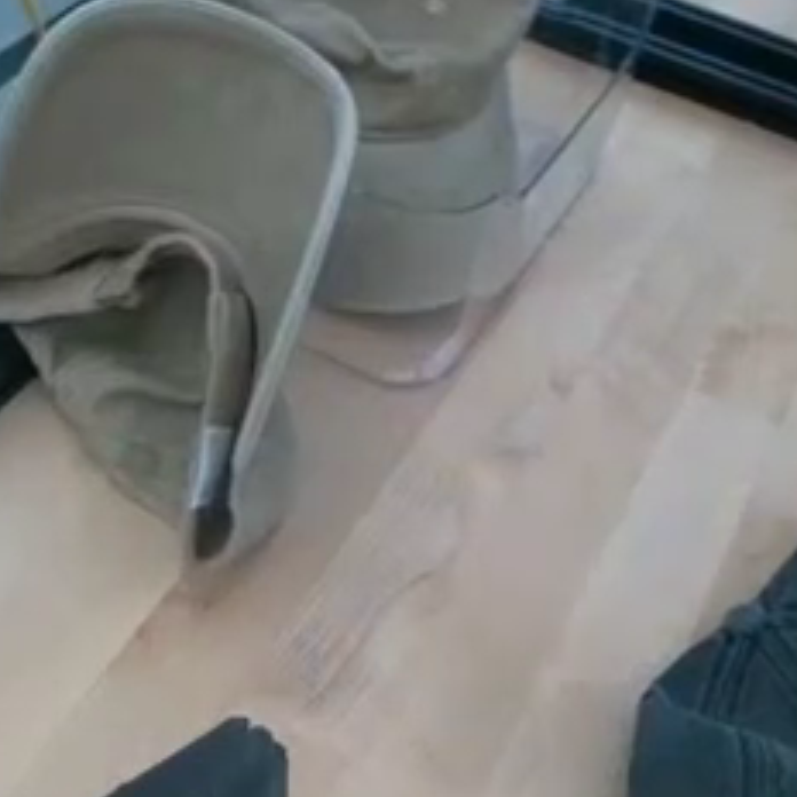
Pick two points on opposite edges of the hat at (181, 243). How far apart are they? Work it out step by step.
Actual size ≈ 17.7 cm
Endpoints: (72, 427), (298, 46)
Apparent size = √((298 - 72)² + (427 - 46)²) = 443 px
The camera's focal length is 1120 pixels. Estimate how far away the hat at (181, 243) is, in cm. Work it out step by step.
Distance = focal length · actual size / apparent size = 1120 · 17.7 / 443 = 44.7 cm
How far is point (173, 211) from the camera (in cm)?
42.8
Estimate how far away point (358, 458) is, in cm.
48.0
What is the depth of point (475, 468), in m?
0.485
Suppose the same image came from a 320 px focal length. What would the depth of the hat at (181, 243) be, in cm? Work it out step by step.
Distance = focal length · actual size / apparent size = 320 · 17.7 / 443 = 12.8 cm
